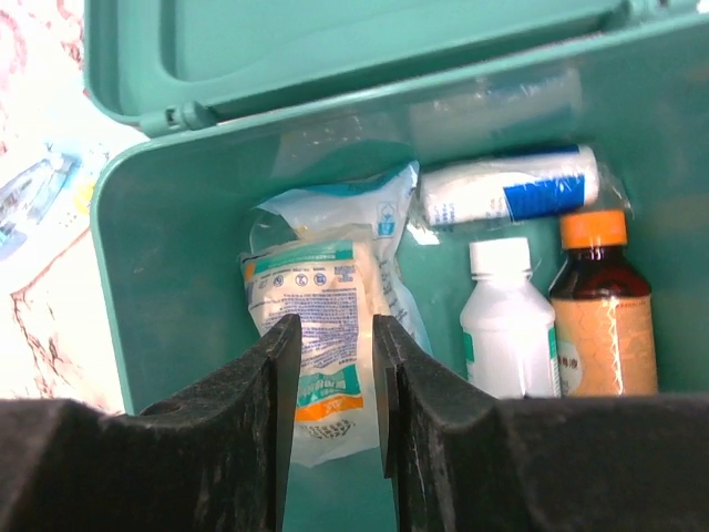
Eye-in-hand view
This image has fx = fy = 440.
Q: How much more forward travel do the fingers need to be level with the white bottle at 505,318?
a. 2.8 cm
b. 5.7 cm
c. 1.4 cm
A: a
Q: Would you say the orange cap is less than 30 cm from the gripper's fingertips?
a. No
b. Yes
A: b
